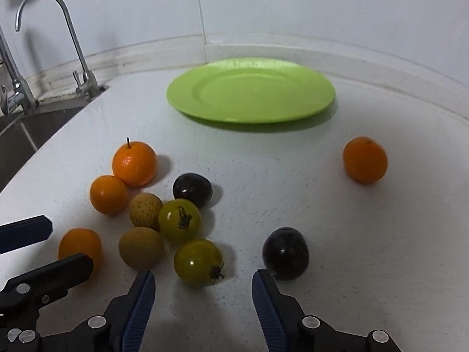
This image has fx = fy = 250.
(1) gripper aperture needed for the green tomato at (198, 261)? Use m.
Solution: 0.028 m or so.
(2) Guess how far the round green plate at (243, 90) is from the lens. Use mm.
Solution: The depth is 300 mm.
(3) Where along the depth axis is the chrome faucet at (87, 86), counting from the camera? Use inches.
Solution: About 15.6 in from the camera.
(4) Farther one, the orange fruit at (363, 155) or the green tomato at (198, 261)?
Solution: I think the orange fruit.
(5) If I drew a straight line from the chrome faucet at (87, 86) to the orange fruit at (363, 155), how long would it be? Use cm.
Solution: Just about 46.1 cm.
